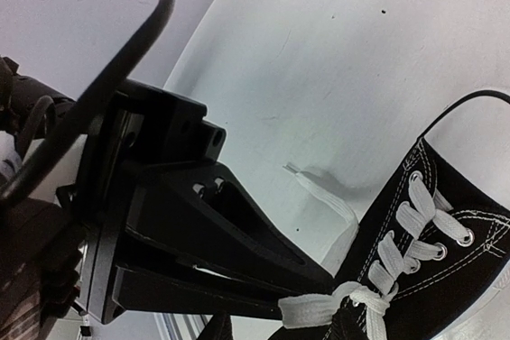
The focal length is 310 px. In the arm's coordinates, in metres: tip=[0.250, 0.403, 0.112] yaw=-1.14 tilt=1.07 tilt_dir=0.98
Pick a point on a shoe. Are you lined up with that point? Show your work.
Shoe: pixel (448, 232)
Going straight down, the gripper lands at: (367, 306)
Offset right in the picture: about 0.037 m
Offset up in the picture: about 0.032 m
Picture right, in the arm's axes = (cos(yaw), sin(yaw)) = (cos(-1.14), sin(-1.14)) = (0.418, -0.909)
Picture up, in the arm's axes = (-sin(yaw), cos(yaw)) = (0.909, 0.418)
Move = offset right * picture right + offset up * picture up = 0.037 * (0.418, -0.909) + 0.032 * (0.909, 0.418) = (0.045, -0.020) m
New position = tip + move = (0.250, 0.403) + (0.045, -0.020) = (0.295, 0.383) m
Distance to move = sqrt(0.045^2 + (-0.020)^2) = 0.049 m
Lined up (within 0.02 m)? 0.049 >= 0.02, so no
